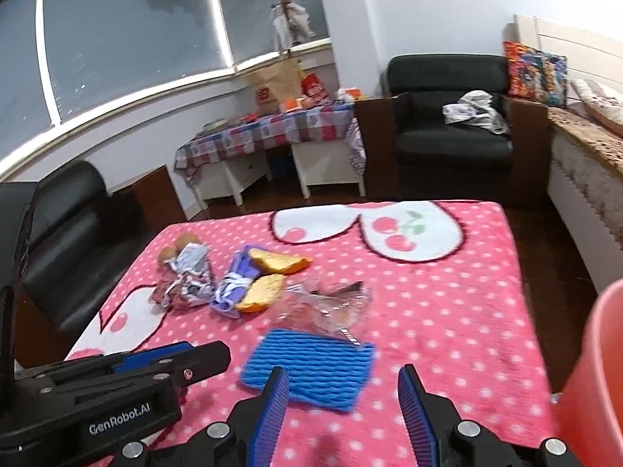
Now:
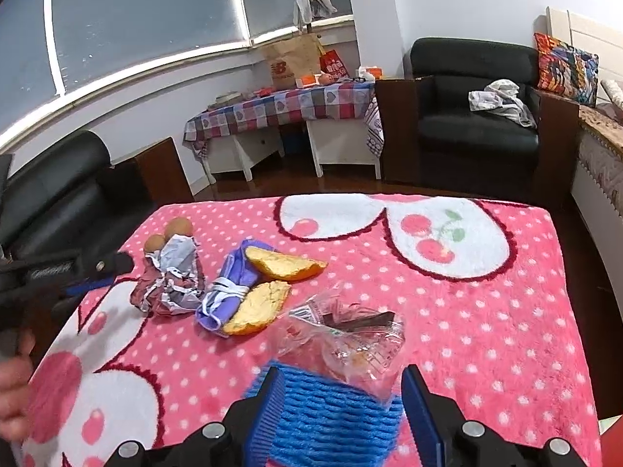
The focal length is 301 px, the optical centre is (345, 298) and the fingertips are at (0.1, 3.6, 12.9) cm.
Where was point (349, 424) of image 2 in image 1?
[333, 363]
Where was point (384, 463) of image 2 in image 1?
[361, 391]
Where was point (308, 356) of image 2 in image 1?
[301, 321]
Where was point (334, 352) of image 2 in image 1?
[320, 311]
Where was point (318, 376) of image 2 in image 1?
[308, 334]
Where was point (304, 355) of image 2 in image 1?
[298, 321]
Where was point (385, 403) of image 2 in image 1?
[360, 347]
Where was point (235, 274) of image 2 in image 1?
[241, 269]
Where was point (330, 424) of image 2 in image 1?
[318, 364]
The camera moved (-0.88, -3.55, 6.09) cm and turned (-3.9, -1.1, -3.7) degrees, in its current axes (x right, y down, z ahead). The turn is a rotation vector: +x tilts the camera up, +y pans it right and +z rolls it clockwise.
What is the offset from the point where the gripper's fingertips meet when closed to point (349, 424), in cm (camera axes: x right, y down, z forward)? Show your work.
Same point in image 1: (333, 363)
Lens distortion: too large to triangulate
Depth by eye ≈ 14.7 cm
Right of the camera ≈ 0.2 cm
Down from the camera ≈ 6.6 cm
Offset = (right, down, depth) − fingertips = (0.2, 6.6, 14.7) − (0.1, 3.6, 12.9) = (0.1, 3.0, 1.8) cm
Between the fingers? no
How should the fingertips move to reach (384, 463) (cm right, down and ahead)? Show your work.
Same point in image 1: (361, 391)
Lens distortion: too large to triangulate
Depth by eye ≈ 13.8 cm
Right of the camera ≈ 2.0 cm
Down from the camera ≈ 8.6 cm
Offset = (right, down, depth) − fingertips = (2.0, 8.6, 13.8) − (0.1, 3.6, 12.9) = (1.9, 5.0, 0.9) cm
Between the fingers? no
